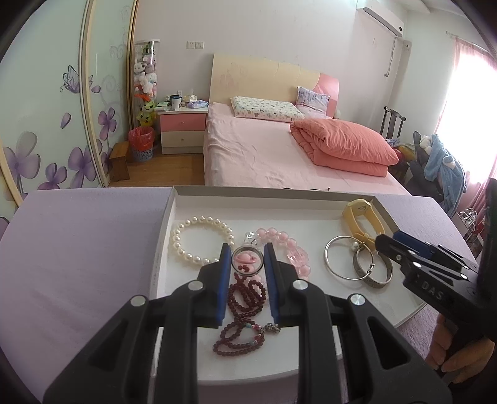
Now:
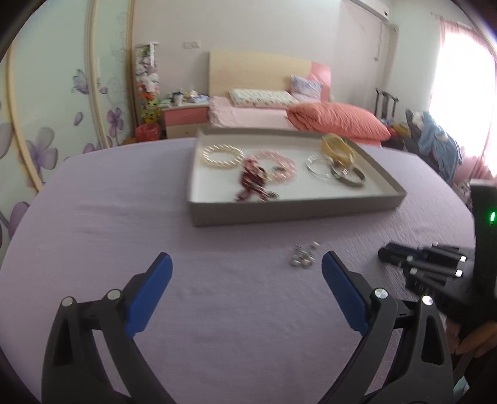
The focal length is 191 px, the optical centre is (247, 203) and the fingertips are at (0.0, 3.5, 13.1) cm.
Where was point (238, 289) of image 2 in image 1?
out of view
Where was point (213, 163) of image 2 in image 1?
[188, 258]
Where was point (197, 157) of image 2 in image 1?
[167, 241]
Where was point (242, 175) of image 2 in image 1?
[229, 288]
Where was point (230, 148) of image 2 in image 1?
[215, 222]
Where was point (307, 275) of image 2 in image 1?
out of view
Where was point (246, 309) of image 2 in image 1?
out of view
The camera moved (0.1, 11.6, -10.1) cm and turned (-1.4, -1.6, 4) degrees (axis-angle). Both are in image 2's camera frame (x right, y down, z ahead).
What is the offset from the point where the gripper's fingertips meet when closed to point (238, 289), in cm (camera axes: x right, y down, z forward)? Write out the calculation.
Same point in image 1: out of view, so can't triangulate
Estimated depth ≈ 15.4 cm
Right of the camera ≈ -0.8 cm
Down from the camera ≈ 7.5 cm
From the fingertips = (right, down, depth) - fingertips = (-0.8, 7.5, 15.4) - (0.0, 3.5, 13.1) = (-0.8, 4.0, 2.3) cm
Between the fingers? no
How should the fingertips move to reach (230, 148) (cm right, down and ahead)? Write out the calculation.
Same point in image 1: (215, 222)
Lens distortion: small
With the camera's turn undone = (215, 222) rotated by (1.4, 1.6, -4) degrees = (222, 219)
Parallax in y = 219 - 148 = 71 px
Pixels from centre = 219 - 203 = 16 px
Depth = (focal length * move down - pixels from centre * move ahead) / parallax = (191 * 11.6 - 16 * (-10.1)) / 71 = (2215.6 - (-161.6)) / 71 = 2377.2 / 71 = 33.5 cm
Right of the camera ≈ -3.2 cm
Down from the camera ≈ -9.9 cm
From the fingertips = (right, down, depth) - fingertips = (-3.2, -9.9, 33.5) - (0.0, 3.5, 13.1) = (-3.2, -13.4, 20.4) cm
Between the fingers? no
